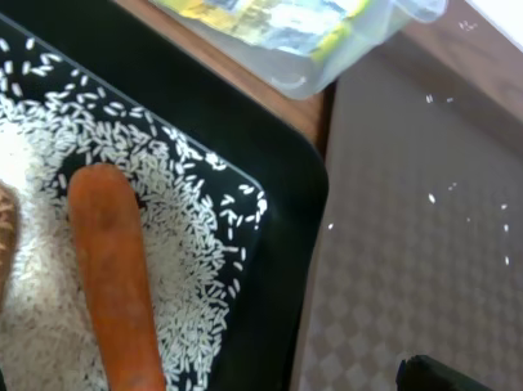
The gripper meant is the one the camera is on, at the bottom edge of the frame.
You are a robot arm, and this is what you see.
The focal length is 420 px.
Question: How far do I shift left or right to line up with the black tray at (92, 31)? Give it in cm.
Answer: Looks like 5 cm to the left.

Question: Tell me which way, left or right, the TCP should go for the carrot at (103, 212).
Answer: Looks like left.

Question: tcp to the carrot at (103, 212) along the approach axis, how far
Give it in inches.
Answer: About 3 in along the axis.

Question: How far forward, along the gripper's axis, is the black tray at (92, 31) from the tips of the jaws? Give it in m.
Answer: 0.15 m along the approach axis.

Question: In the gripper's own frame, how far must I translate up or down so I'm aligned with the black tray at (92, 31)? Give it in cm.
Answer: Move the gripper 7 cm up.

